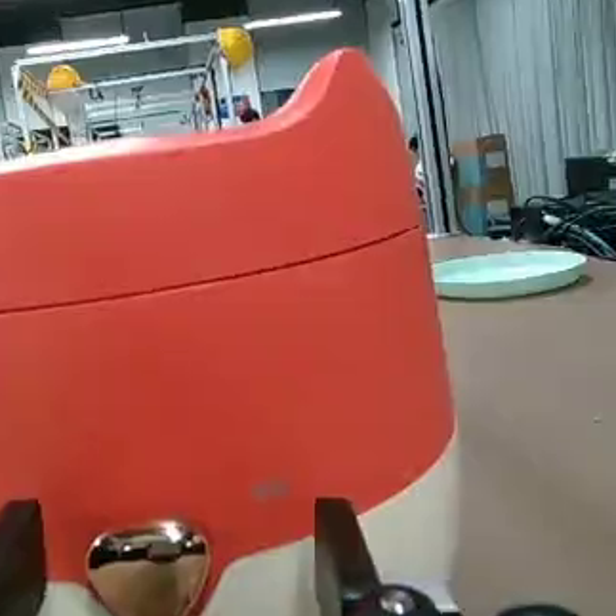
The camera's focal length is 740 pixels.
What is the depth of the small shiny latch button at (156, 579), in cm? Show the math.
Real size: about 2.5 cm
Endpoints: (94, 593), (208, 569)
Size in the image = sqrt((208 - 94)^2 + (593 - 569)^2) = 116 px
Depth = focal length * real size / size in the image = 740 * 2.5 / 116 = 15.9 cm
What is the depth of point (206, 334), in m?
0.16
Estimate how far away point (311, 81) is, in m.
0.18
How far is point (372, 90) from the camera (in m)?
0.18
